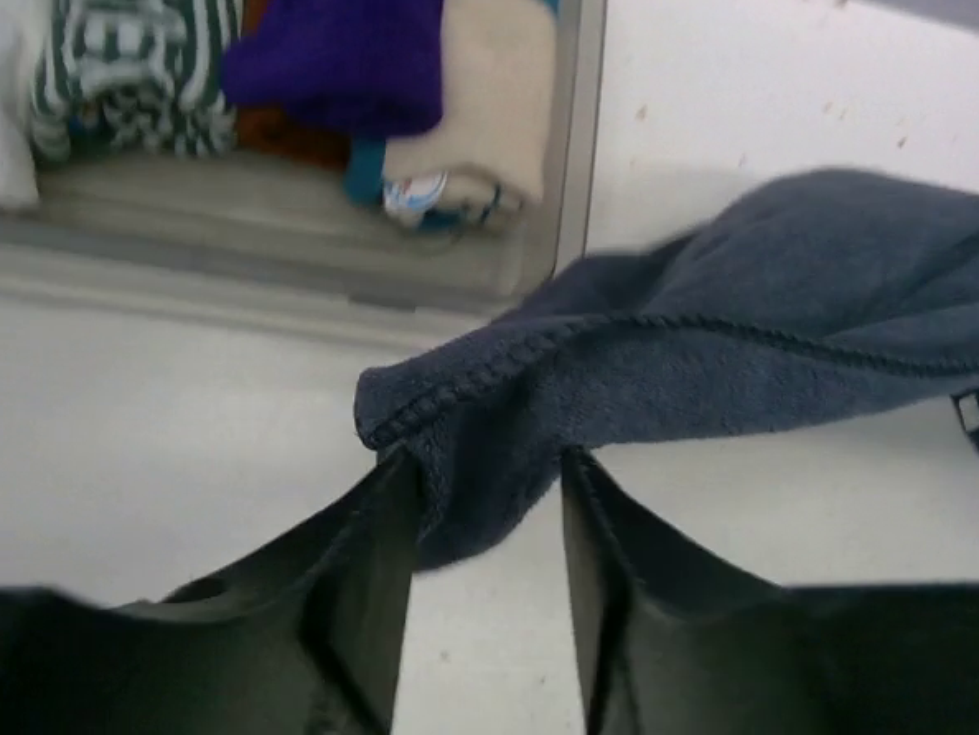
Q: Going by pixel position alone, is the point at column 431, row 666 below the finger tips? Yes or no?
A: yes
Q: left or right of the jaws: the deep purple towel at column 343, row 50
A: left
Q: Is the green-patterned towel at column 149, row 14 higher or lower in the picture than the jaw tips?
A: higher
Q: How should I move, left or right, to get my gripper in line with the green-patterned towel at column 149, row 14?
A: left
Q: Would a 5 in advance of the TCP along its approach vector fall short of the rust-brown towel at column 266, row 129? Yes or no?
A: yes
